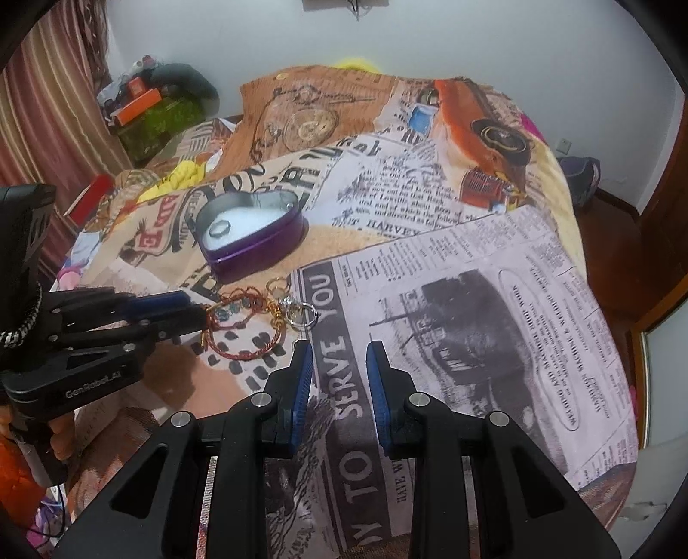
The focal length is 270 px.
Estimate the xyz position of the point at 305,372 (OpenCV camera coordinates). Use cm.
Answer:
(-1.1, 3.4, 9.8)

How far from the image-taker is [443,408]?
0.242ft

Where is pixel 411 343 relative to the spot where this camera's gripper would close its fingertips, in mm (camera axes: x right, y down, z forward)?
(47, 1, 33)

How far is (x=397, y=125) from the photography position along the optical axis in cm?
38.8

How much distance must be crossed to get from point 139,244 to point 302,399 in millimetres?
338

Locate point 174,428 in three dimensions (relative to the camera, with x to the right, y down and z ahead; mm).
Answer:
(-46, 42, 58)

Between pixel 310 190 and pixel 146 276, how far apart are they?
203 millimetres

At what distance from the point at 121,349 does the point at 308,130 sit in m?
0.551

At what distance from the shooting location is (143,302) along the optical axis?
5.86 inches

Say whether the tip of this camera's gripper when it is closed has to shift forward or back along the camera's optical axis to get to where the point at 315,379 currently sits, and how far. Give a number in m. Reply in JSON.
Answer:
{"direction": "forward", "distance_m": 0.024}

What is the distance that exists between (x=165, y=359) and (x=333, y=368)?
119 millimetres

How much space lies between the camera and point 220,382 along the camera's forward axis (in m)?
0.146

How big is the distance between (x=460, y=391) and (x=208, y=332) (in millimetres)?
169

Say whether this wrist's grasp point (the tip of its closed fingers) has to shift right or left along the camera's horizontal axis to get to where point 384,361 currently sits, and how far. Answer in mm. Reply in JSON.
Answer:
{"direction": "right", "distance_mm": 19}

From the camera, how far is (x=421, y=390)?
0.130m

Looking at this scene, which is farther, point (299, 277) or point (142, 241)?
point (142, 241)

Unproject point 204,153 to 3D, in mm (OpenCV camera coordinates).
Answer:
(-490, -488, 818)

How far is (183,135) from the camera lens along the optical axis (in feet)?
2.981

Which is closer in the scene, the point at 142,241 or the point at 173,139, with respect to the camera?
the point at 142,241

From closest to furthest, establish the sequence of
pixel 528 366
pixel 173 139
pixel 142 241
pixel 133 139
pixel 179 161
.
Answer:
pixel 528 366
pixel 142 241
pixel 179 161
pixel 173 139
pixel 133 139

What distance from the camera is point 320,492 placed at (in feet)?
0.316

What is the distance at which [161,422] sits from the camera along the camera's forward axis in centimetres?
11.7

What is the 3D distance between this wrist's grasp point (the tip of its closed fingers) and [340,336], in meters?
0.042

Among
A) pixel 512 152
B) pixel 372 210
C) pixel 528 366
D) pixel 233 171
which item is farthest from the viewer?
pixel 233 171

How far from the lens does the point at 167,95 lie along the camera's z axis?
1010 millimetres

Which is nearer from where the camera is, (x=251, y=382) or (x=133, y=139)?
(x=251, y=382)

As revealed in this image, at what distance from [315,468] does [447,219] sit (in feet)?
0.749
